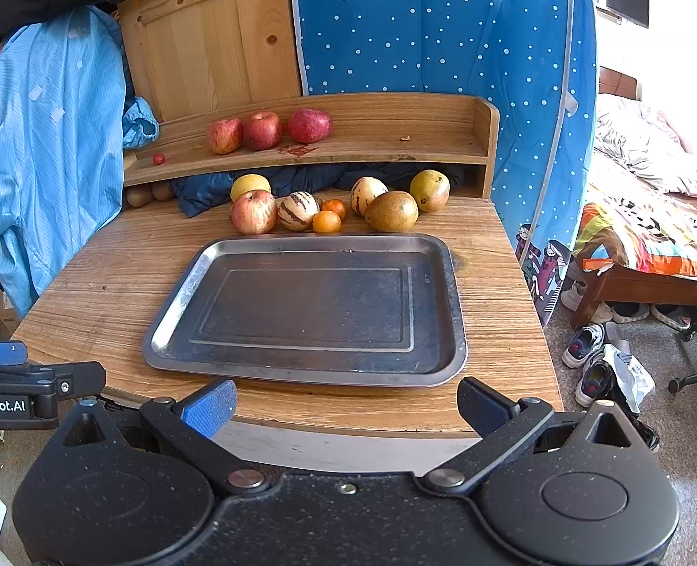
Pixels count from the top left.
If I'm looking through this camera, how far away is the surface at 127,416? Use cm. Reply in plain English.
The depth of the surface at 127,416 is 7.5 cm.

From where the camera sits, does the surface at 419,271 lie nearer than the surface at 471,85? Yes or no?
yes

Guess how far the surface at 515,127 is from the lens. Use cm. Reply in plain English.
The camera sees the surface at 515,127 at a depth of 46.6 cm.

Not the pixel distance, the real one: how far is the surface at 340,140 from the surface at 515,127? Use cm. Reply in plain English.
The straight-line distance between the surface at 340,140 and the surface at 515,127 is 28.8 cm.

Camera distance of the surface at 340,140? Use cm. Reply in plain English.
The z-distance from the camera to the surface at 340,140 is 51.0 cm.

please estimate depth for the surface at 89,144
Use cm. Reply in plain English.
The surface at 89,144 lies at roughly 45.9 cm from the camera.

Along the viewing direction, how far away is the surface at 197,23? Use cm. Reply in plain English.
The distance between the camera and the surface at 197,23 comes out to 42.9 cm.

